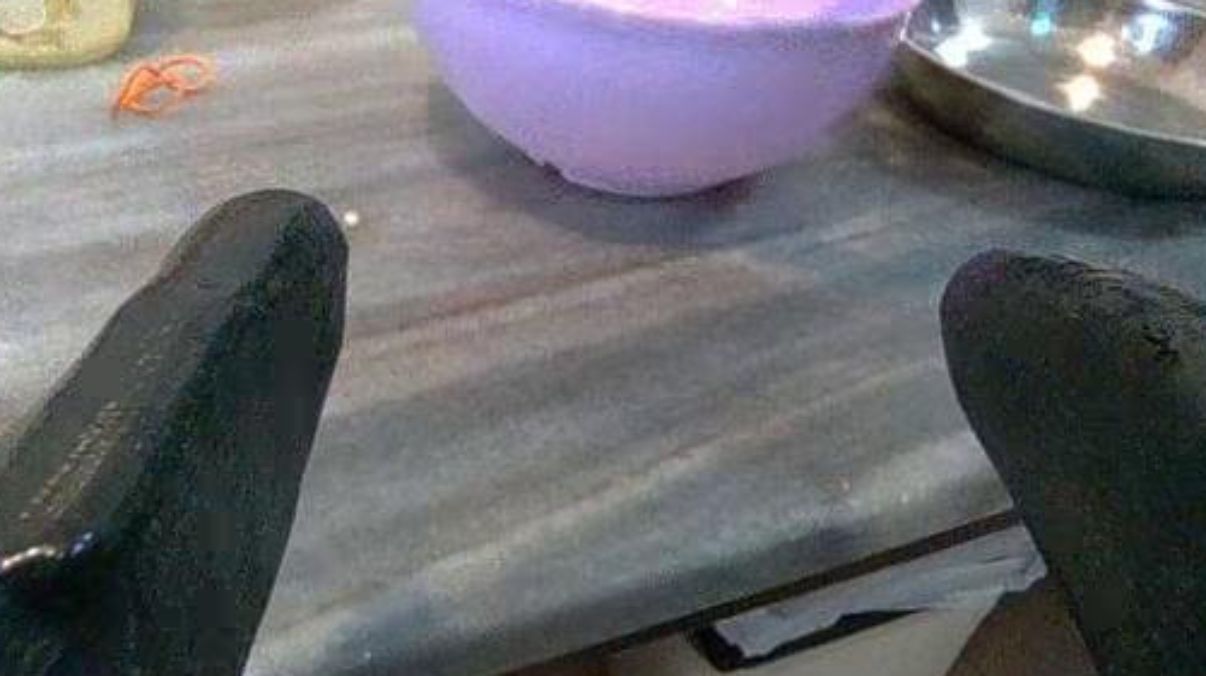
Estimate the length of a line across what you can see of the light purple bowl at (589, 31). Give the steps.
Real size ≈ 12.1 cm
Edge pixels: (414, 15), (889, 61)
Apparent size = sqrt((889 - 414)^2 + (61 - 15)^2) = 477 px
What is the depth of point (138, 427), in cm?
6.1
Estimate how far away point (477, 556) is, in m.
0.169
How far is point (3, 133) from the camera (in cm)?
27.1
